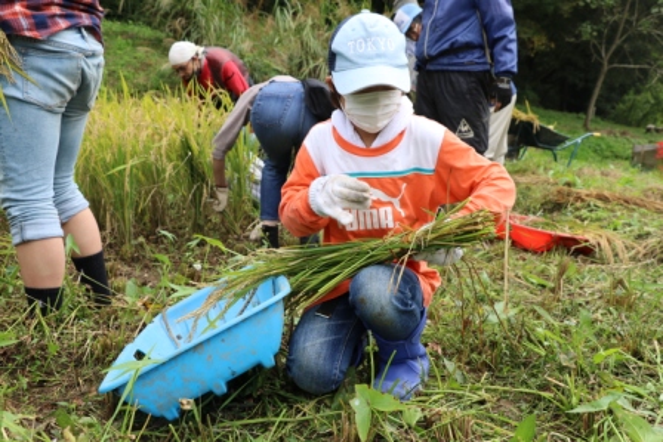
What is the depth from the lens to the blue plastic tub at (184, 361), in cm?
141.9
